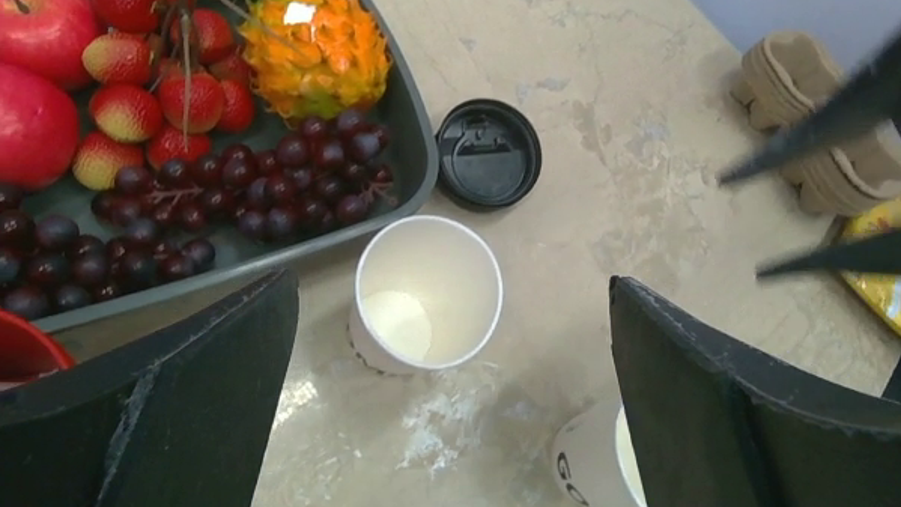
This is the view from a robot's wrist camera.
TCP to the fruit tray seen at 238,248 along tool axis ... 16cm.
TCP approach offset of the black lid seen at 489,146 ... 28cm.
the lidless white paper cup seen at 596,464 distance to camera ... 36cm.
the black lid seen at 489,146 left or right of hand ... Right.
the lidless white paper cup seen at 596,464 left-right offset from the jaws ... 8cm to the right.
hand lateral shift for the fruit tray seen at 238,248 ... 16cm to the left.
